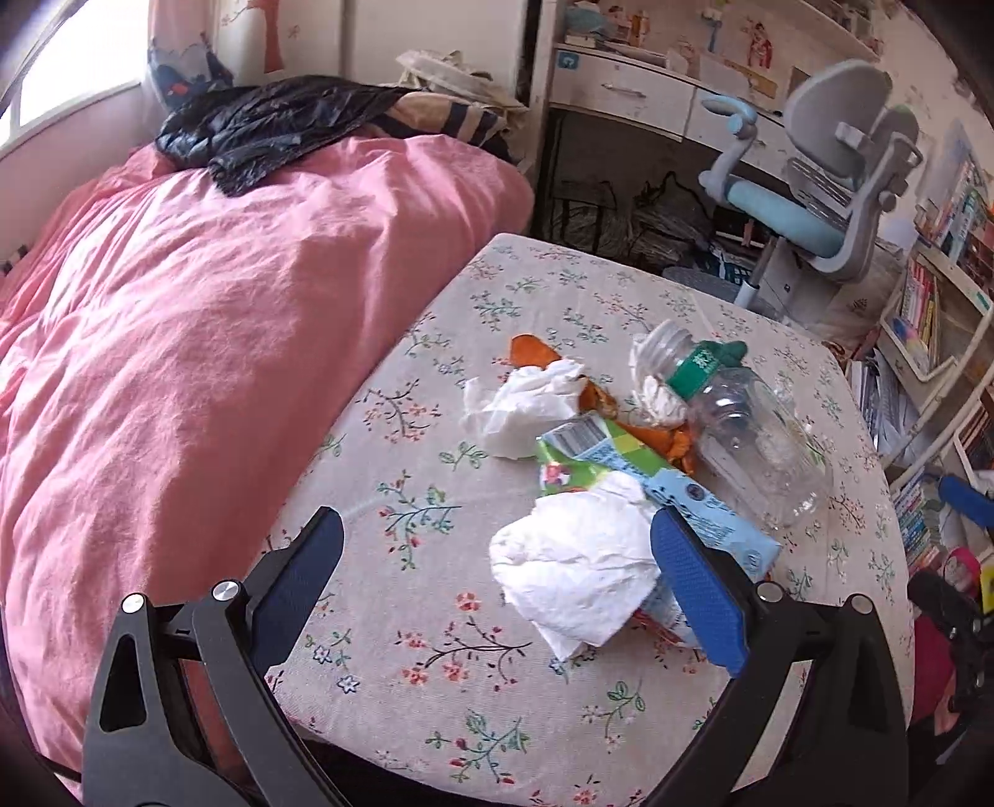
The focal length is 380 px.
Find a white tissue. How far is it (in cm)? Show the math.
Location: (505, 421)
Endpoints: (462, 425), (578, 401)
Size in pixels = √((578 - 462)² + (425 - 401)²) = 118 px
Real size ≈ 7.8 cm
Depth = focal length · real size / size in pixels = 380 · 7.8 / 118 = 25.1 cm
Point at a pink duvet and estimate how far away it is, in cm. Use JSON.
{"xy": [187, 337], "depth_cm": 20.3}
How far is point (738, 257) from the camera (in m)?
1.192
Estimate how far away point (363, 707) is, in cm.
12.9
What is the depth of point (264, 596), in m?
0.064
